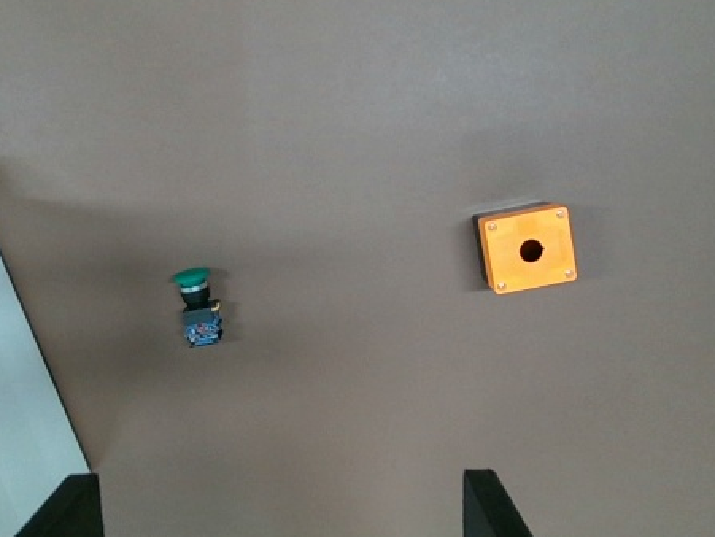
<question>Need depth of the button at column 194, row 309 from the camera. I need it in inches.</question>
<answer>Somewhere near 24.9 in.</answer>
<question>Less than 14 in between the lens and the spot at pixel column 301, row 189? True or false?</question>
<answer>False.</answer>
<question>Tell me the distance between the spot at pixel column 617, row 467 and the button at column 194, row 309. I need it in inches.</question>
<answer>The distance is about 19.4 in.</answer>
